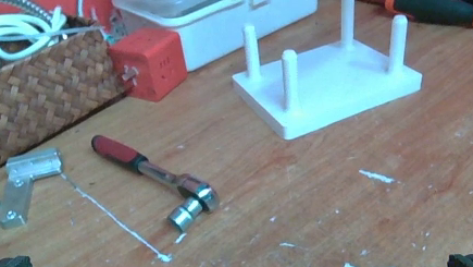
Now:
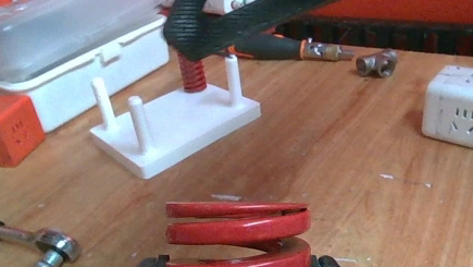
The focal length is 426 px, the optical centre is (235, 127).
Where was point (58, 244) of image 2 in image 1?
[199, 193]
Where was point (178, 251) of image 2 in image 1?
[320, 226]
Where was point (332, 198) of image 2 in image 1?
out of view
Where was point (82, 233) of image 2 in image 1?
[220, 184]
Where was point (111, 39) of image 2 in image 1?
out of view
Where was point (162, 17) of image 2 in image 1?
out of view
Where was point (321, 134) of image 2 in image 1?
out of view
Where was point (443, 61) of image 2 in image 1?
out of view
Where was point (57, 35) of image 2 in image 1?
out of view
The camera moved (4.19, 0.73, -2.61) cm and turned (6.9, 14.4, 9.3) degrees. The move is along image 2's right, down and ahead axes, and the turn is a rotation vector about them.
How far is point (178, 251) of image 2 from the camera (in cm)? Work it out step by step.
In image 1: (320, 226)
Lens distortion: small
With the camera's turn undone = (320, 226) rotated by (-6.9, -14.4, -9.3) degrees = (232, 272)
Shift in x = 232 - 178 = 54 px
Pixels from centre = 232 - 235 = -3 px
Depth = (focal length × move right - pixels from centre × move ahead) / shift = (426 × 4.19 - (-3) × (-2.61)) / 54 = (1784.94 - 7.83) / 54 = 1777.11 / 54 = 32.9 cm
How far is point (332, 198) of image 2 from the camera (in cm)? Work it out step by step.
In image 1: out of view, so can't triangulate
Estimated depth ≈ 35.2 cm
